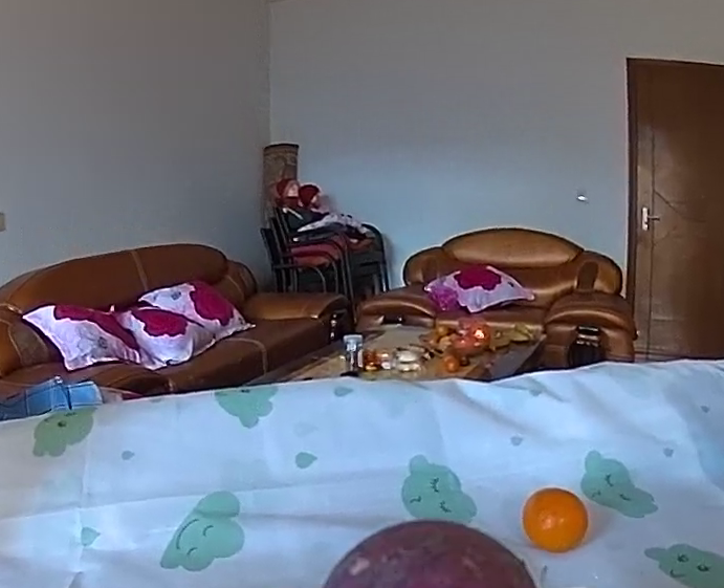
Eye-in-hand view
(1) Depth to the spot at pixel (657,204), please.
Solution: That's 4.02m.
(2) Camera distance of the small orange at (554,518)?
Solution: Somewhere near 0.31m.
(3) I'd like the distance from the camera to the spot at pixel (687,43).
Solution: The camera is 3.81m from the spot at pixel (687,43).
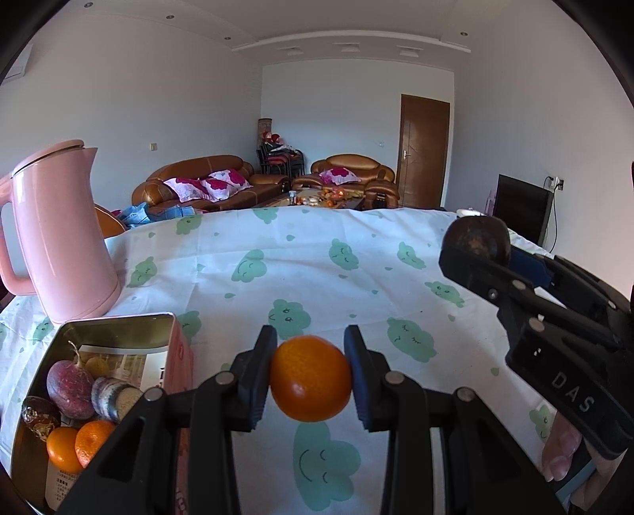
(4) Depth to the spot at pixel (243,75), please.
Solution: That's 3.10m.
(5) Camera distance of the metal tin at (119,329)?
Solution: Somewhere near 0.17m.
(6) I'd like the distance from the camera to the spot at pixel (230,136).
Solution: The camera is 3.34m from the spot at pixel (230,136).
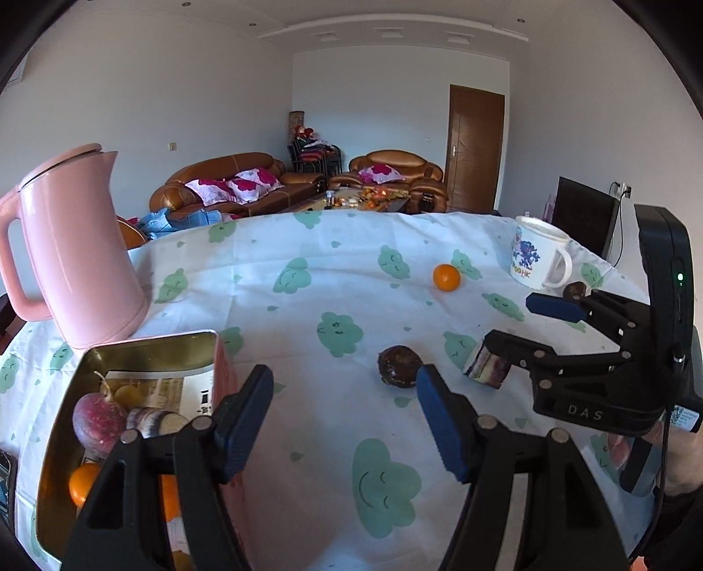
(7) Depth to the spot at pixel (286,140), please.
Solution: That's 3.86m.
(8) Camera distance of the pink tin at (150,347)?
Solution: Somewhere near 0.19m.
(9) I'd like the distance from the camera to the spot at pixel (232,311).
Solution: The camera is 0.29m from the spot at pixel (232,311).
